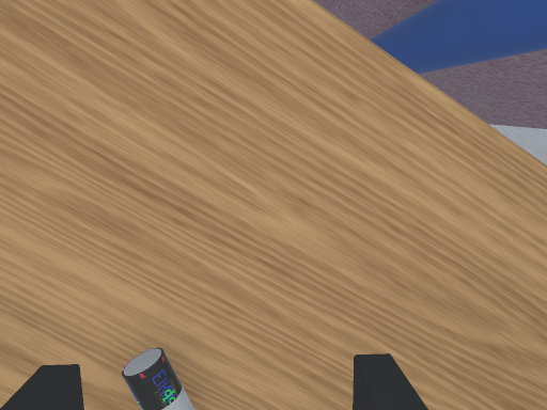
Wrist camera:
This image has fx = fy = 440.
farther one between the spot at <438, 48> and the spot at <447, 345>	spot at <438, 48>
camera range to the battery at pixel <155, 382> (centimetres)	31.5
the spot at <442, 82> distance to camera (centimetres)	108.7
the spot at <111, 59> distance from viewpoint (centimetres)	29.4
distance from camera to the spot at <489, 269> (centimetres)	33.7
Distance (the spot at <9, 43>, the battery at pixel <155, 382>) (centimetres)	25.1
